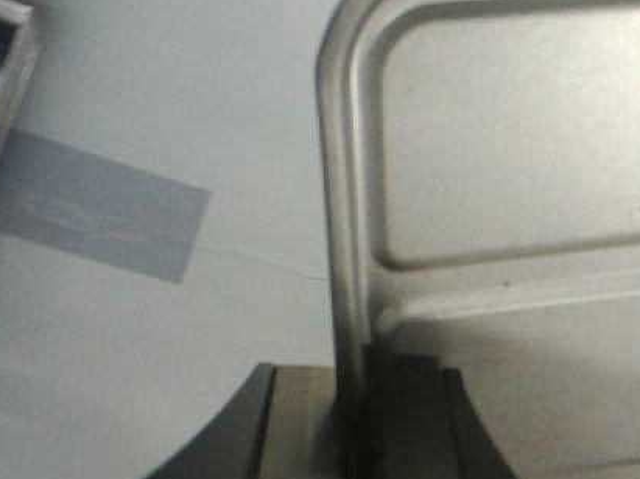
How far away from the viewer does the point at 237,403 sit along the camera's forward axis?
0.334 ft

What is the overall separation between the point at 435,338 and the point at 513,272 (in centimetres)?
1.6

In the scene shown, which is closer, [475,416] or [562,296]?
[475,416]

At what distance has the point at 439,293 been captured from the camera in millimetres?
119

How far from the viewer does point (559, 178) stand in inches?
4.66

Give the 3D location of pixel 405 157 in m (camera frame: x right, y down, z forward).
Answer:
(0.013, -0.012, 0.116)

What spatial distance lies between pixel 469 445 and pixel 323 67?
0.055m

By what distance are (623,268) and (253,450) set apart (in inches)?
2.76

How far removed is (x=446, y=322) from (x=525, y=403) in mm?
23

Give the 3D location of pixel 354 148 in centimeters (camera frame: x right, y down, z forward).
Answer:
(0.5, -1.3, 11.1)

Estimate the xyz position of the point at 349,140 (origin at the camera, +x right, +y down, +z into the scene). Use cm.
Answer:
(0.4, -1.4, 11.1)

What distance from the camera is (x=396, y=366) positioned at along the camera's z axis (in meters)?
0.109

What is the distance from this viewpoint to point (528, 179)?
11.9cm

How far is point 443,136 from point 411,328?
30 millimetres

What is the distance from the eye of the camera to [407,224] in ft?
0.385

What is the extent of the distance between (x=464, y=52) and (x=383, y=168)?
0.021m

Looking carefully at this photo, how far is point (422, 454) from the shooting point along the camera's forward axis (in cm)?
9.0

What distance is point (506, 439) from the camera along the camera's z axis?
0.132m

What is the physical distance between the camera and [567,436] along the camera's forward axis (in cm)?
13.3

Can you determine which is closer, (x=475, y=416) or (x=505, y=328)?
(x=475, y=416)
